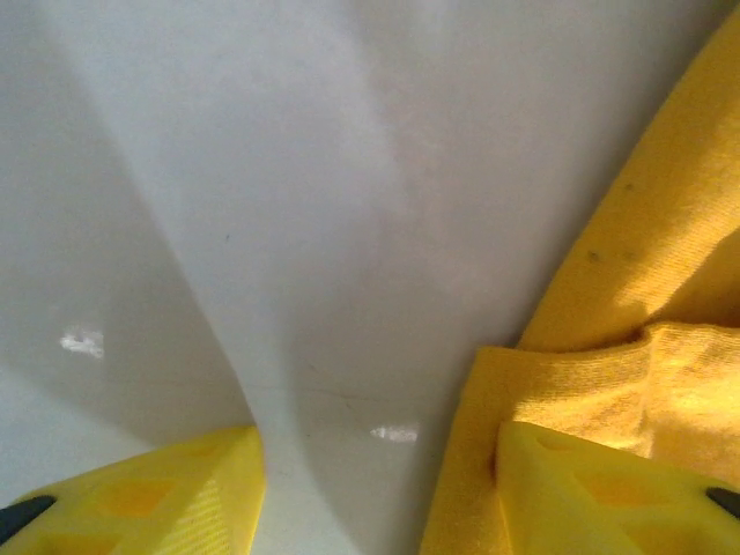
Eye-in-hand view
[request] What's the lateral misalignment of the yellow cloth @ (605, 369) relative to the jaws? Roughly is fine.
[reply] right: 5 cm
